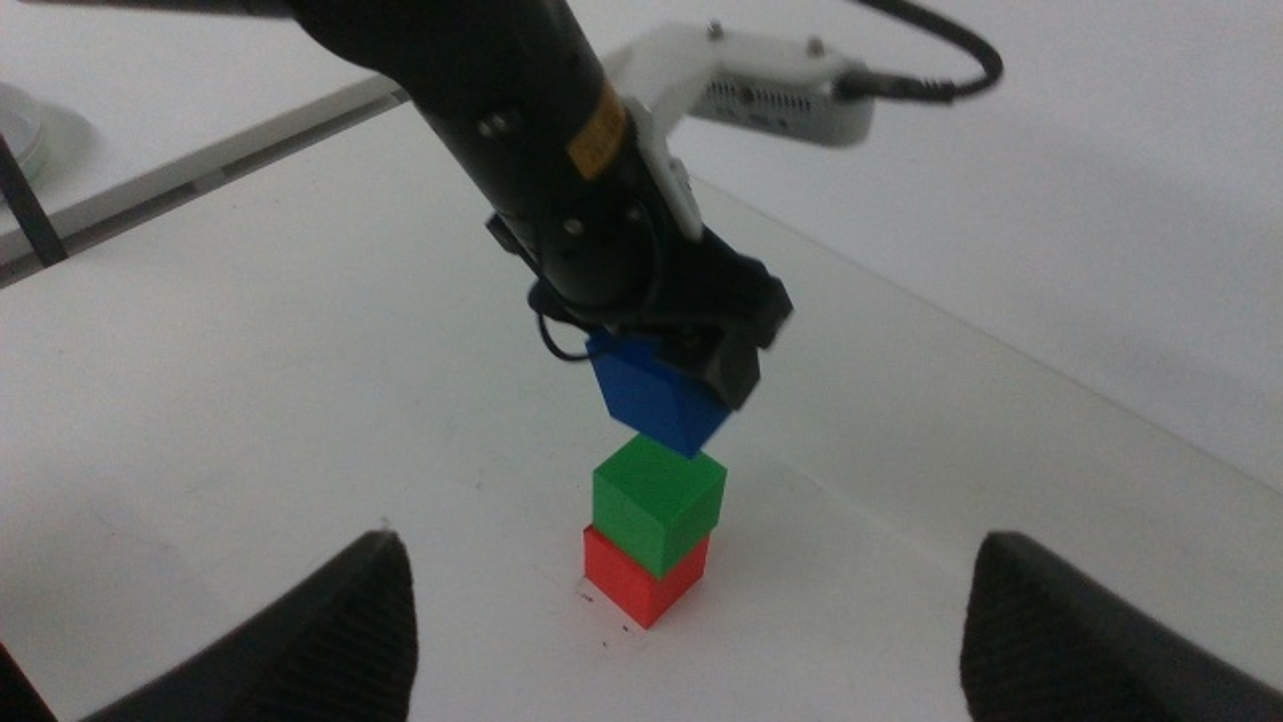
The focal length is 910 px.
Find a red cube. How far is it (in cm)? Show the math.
Position in the image: (644, 594)
Edges: (586, 573), (694, 583)
Size in the image = √((694 − 586)² + (583 − 573)²) = 108 px
Real size ≈ 6.3 cm
Depth = focal length × real size ÷ size in the image = 910 × 6.3 ÷ 108 = 53.1 cm
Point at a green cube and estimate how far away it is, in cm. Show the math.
Position in the image: (656, 488)
Edges: (611, 458), (704, 534)
Size in the image = √((704 − 611)² + (534 − 458)²) = 120 px
Real size ≈ 6.6 cm
Depth = focal length × real size ÷ size in the image = 910 × 6.6 ÷ 120 = 50.0 cm
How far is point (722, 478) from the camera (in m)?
0.468
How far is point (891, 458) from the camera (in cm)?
61.1
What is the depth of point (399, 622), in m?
0.111
